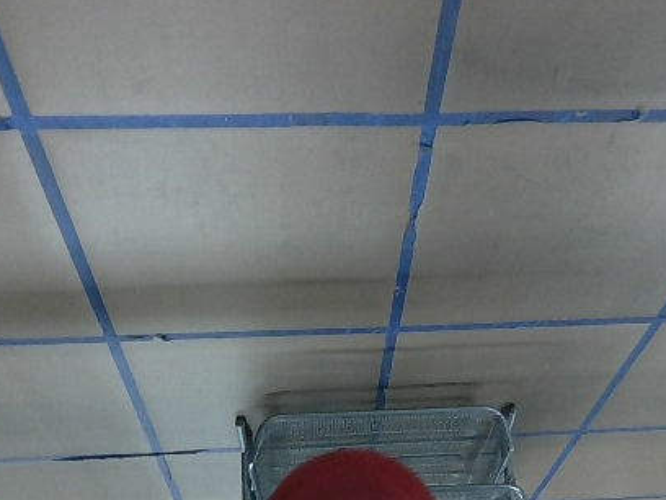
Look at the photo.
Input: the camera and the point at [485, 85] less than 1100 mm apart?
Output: yes
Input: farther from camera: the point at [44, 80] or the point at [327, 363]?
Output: the point at [327, 363]
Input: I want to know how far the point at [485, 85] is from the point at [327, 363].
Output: 332 mm
